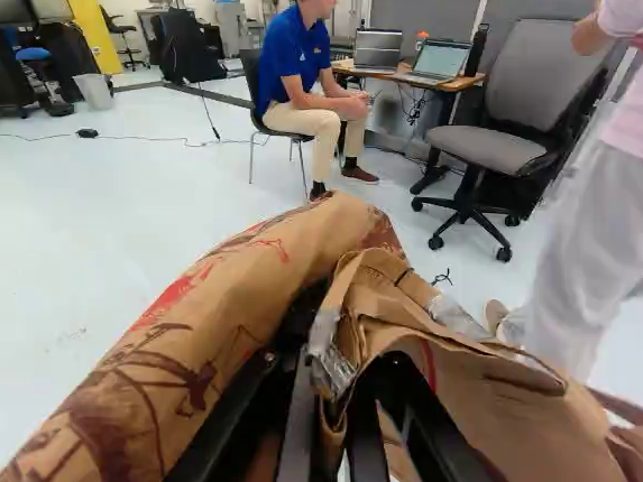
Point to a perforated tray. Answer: No perforated tray visible
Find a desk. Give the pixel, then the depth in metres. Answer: (458, 84), 1.4 metres
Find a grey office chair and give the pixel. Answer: (501, 150)
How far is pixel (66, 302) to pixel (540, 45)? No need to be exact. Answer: ~2.4 metres
